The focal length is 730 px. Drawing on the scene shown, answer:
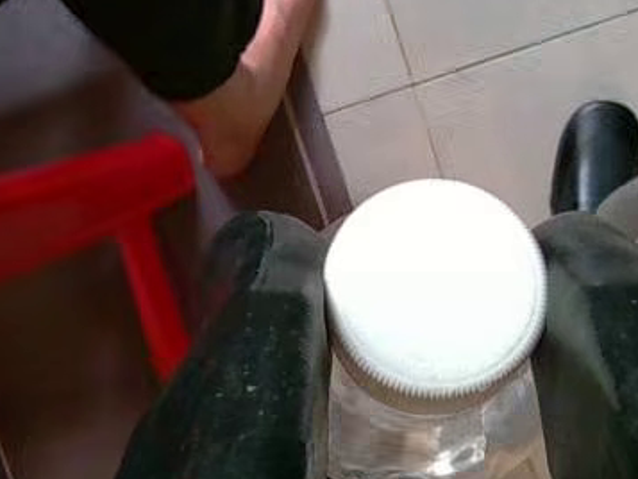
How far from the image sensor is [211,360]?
0.221ft

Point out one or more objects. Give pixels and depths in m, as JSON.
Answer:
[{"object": "white screw cap", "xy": [435, 290], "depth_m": 0.085}]

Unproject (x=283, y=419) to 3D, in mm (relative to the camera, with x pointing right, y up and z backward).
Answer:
(-3, -15, -62)

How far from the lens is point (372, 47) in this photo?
2.208 ft

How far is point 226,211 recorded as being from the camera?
0.731 meters

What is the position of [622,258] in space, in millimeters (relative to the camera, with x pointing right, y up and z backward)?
(34, -2, -80)

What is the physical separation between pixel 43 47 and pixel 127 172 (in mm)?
209

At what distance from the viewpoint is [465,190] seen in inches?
3.59

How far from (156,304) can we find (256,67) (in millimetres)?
243

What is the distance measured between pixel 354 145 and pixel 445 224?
1.992ft

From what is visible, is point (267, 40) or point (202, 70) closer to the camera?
point (202, 70)

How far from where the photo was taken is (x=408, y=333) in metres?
0.083

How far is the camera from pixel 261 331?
2.73 inches

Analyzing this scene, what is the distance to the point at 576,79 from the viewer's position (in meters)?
0.629

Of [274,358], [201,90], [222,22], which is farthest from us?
[201,90]

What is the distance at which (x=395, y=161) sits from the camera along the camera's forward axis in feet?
2.237

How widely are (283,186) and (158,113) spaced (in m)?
0.142

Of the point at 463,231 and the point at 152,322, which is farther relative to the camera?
the point at 152,322
